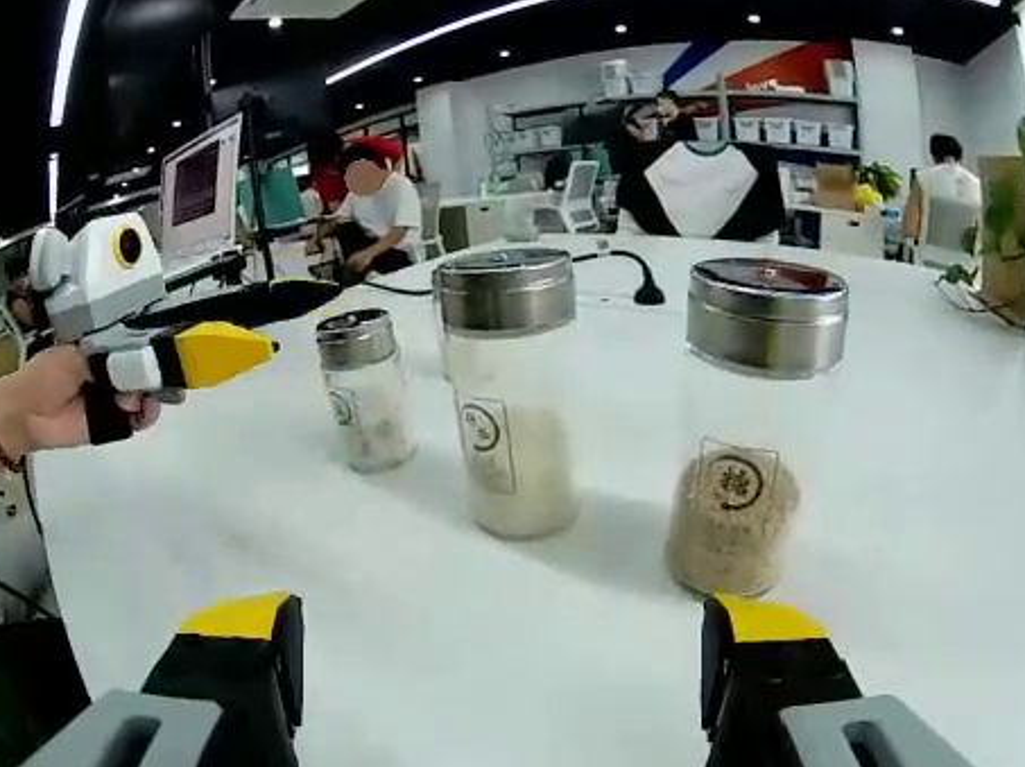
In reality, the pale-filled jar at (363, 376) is 4.4cm wide.
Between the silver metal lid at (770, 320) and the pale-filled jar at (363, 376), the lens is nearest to the silver metal lid.
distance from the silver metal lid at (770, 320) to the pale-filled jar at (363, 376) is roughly 20.0cm
